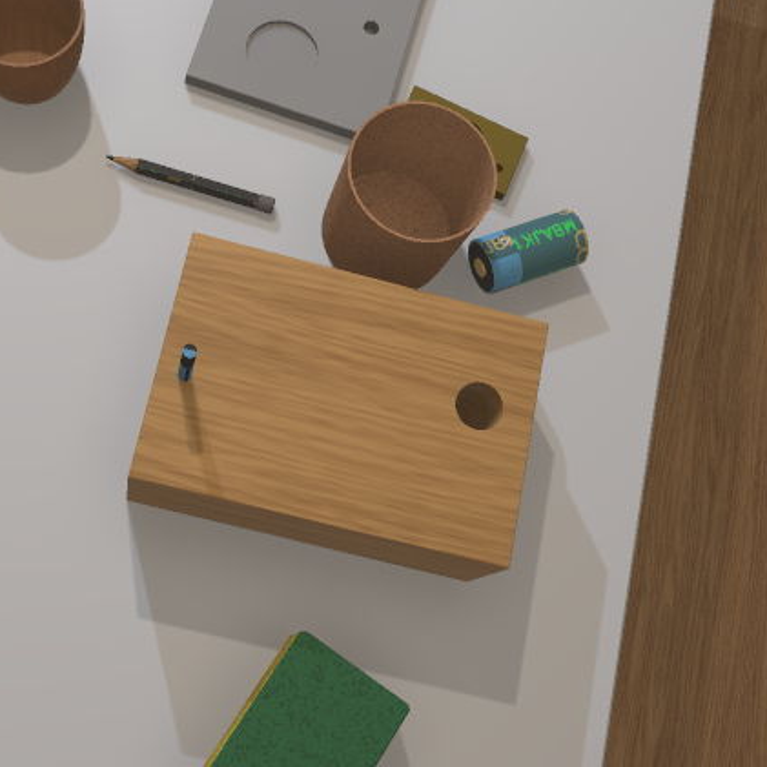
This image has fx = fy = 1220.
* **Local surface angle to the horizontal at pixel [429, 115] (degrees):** 89
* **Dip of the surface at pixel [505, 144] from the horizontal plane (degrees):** 0
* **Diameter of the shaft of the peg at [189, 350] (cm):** 0.7
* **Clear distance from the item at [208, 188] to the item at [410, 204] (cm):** 2.9
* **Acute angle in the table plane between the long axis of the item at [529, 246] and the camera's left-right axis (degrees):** 22
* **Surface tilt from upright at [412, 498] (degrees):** 90
